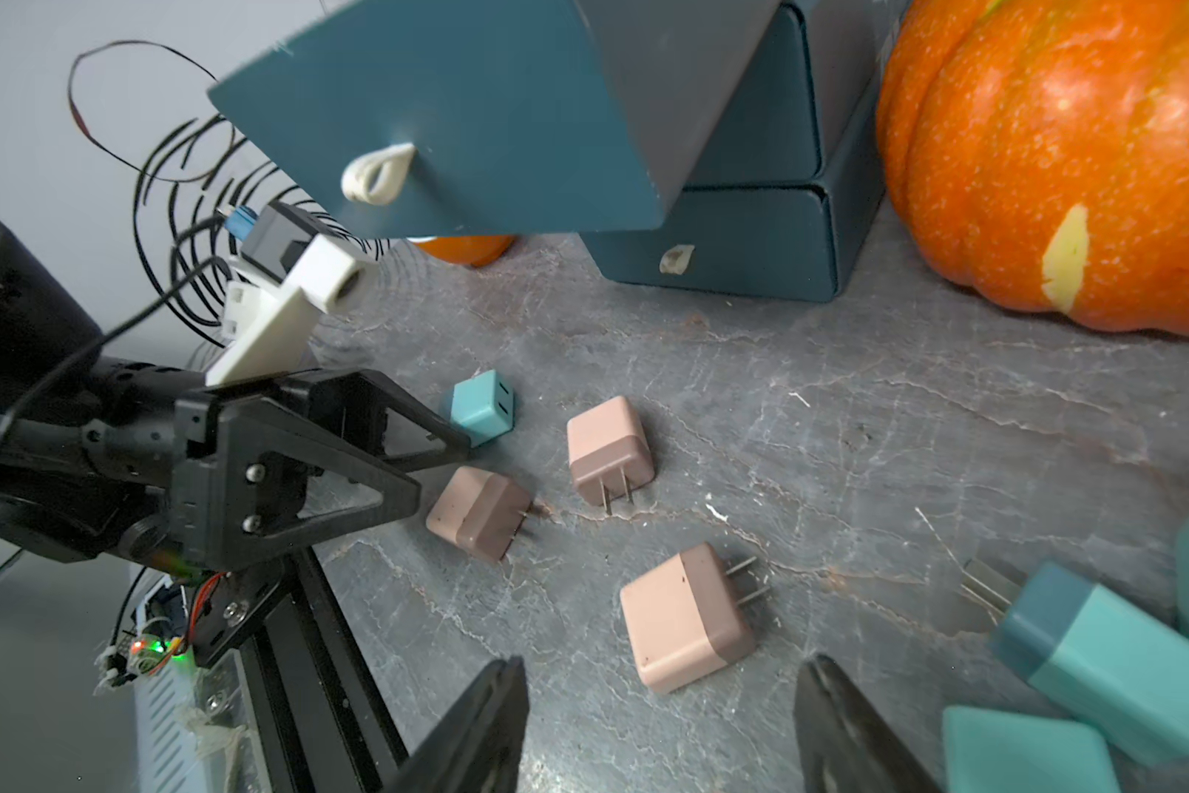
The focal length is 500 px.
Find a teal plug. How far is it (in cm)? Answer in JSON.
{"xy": [1090, 651], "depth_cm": 13.6}
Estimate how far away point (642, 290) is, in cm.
37.6
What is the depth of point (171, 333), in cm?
55.9
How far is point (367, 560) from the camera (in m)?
0.325
